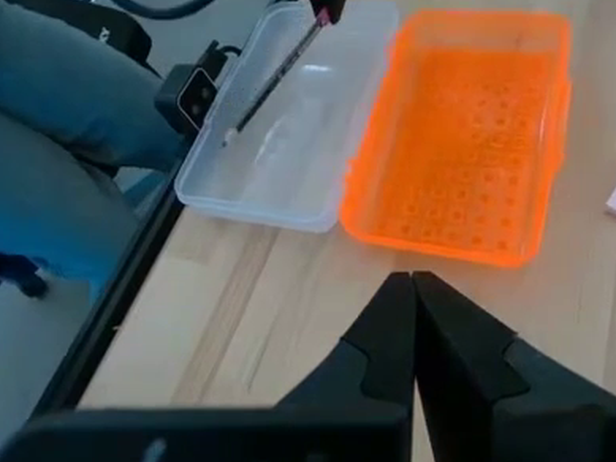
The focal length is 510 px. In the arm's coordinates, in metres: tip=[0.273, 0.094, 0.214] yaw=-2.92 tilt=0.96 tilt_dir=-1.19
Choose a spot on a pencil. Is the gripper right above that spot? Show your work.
Pencil: pixel (279, 75)
Going straight down, the gripper lands at: (474, 452)
Offset right in the image ~ -0.142 m
Offset up in the image ~ 0.322 m
Image right, in the arm's axes = (cos(yaw), sin(yaw)) = (cos(-2.92), sin(-2.92)) = (-0.976, -0.220)
Image up, in the arm's axes = (-sin(yaw), cos(yaw)) = (0.220, -0.976)
Move = offset right * image right + offset up * image up = -0.142 * (-0.976, -0.220) + 0.322 * (0.220, -0.976) = (0.209, -0.283) m
Target = tip + move = (0.273, 0.094) + (0.209, -0.283) = (0.482, -0.189) m
Distance to move = sqrt(0.209**2 + (-0.283)**2) = 0.352 m
Lined up (within 0.02 m)? 0.352 >= 0.02, so no
